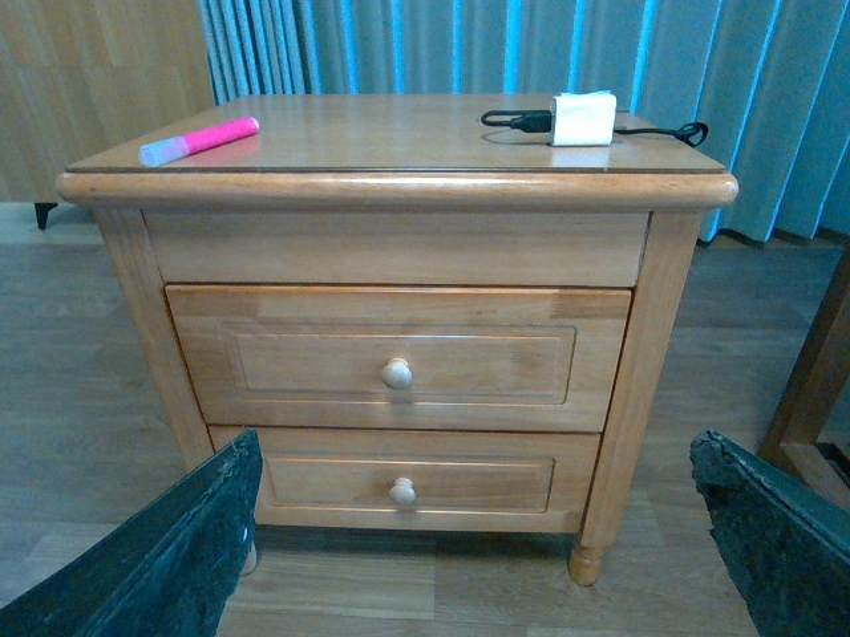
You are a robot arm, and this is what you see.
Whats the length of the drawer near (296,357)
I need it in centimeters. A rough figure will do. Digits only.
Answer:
37
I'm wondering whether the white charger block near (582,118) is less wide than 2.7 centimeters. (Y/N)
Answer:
N
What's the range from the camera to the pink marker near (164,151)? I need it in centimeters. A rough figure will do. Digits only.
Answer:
38
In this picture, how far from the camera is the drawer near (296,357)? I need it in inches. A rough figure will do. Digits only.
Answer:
18
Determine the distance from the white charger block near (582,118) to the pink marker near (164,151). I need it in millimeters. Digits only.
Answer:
313
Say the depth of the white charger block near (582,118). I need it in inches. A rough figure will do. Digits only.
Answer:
16
